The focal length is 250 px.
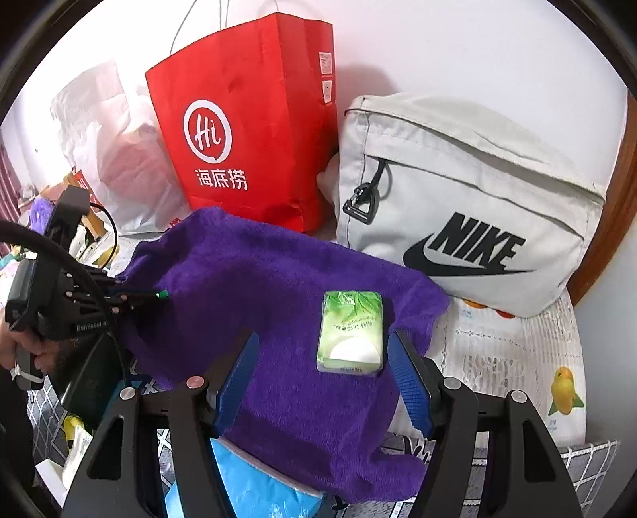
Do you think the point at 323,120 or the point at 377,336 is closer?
the point at 377,336

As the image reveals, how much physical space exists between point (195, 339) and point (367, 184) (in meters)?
0.24

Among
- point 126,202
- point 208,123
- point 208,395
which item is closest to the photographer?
point 208,395

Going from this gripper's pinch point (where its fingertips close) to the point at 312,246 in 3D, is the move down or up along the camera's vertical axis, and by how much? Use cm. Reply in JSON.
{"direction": "up", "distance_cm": 6.4}

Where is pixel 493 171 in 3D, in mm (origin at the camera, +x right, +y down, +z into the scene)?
(156, -91, 171)

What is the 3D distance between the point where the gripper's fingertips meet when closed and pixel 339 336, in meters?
0.07

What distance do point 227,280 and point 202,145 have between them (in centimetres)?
17.4

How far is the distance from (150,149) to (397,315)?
1.439 ft

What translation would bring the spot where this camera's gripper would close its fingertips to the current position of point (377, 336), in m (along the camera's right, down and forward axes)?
(0.044, 0.018, 0.067)

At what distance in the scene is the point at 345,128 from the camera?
0.732 feet

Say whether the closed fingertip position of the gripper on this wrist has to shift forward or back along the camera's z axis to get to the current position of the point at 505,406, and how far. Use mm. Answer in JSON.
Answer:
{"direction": "back", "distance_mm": 71}

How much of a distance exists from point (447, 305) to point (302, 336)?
141mm

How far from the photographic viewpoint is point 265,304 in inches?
10.03

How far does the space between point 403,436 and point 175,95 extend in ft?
1.41

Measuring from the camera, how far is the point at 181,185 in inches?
13.05

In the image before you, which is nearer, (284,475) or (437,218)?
(284,475)

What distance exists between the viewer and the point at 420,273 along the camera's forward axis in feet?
0.75

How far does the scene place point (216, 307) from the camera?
9.99 inches

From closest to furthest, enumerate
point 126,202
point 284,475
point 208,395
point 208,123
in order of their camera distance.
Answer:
point 208,395
point 284,475
point 208,123
point 126,202

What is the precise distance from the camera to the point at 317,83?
0.21 meters

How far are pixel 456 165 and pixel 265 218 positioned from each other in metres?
0.23

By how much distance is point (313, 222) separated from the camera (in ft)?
0.99

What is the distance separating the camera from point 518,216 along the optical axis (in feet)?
0.56

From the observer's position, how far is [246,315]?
9.68 inches

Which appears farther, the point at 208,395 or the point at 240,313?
the point at 240,313

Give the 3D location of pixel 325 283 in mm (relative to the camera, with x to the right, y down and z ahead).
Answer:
(3, 14, 267)

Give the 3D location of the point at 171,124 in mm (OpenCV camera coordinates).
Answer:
(-204, -197, 237)
